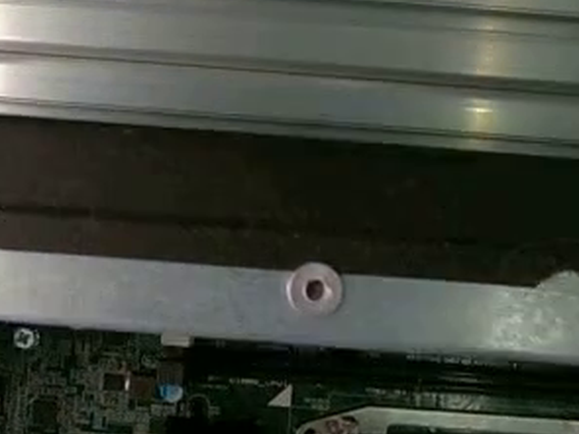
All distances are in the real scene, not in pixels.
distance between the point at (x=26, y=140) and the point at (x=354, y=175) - 2.9cm.
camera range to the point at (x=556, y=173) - 7.4cm.
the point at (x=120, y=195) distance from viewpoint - 6.8cm.
